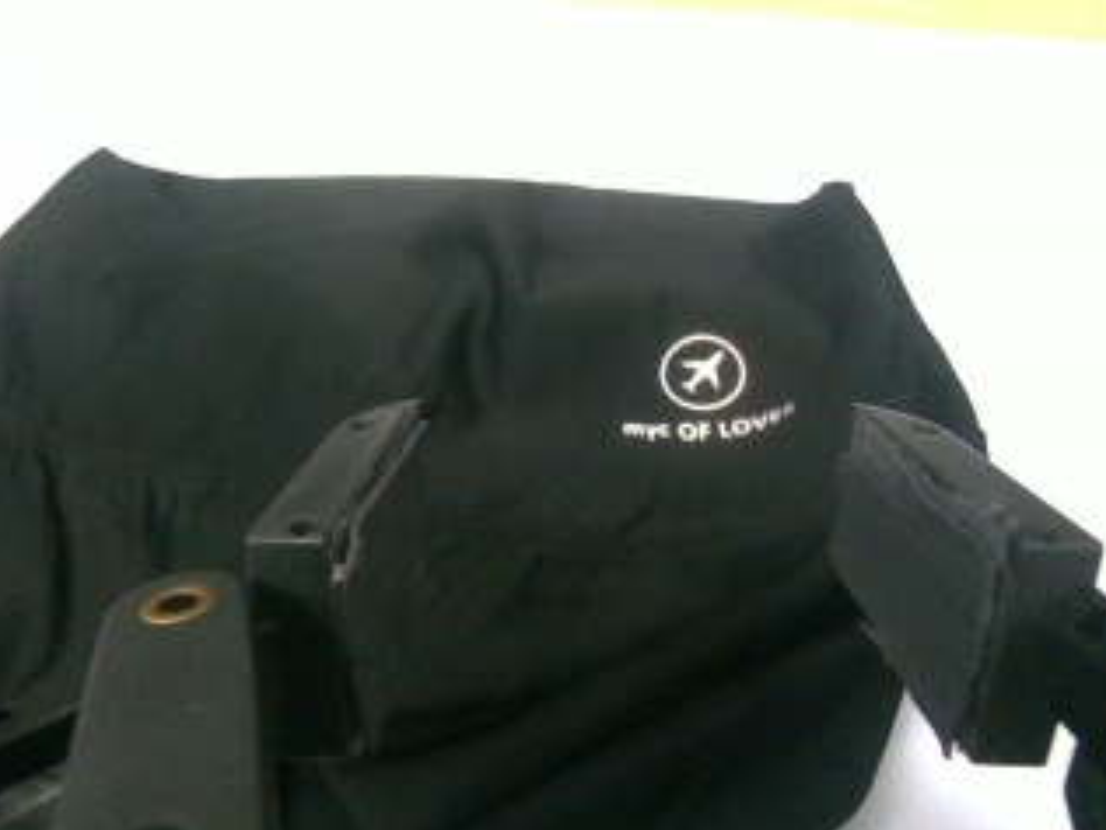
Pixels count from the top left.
Prompt: Set the gripper width for the small white printed logo at pixel (701, 365): how wide is it, in centimeters?
Response: 2.3

Prompt: What distance separates the garment at pixel (635, 341) from the small white printed logo at pixel (701, 365), in centimeters?
Response: 2.1

Prompt: What's the depth to the garment, in centimeters?
Response: 22.1

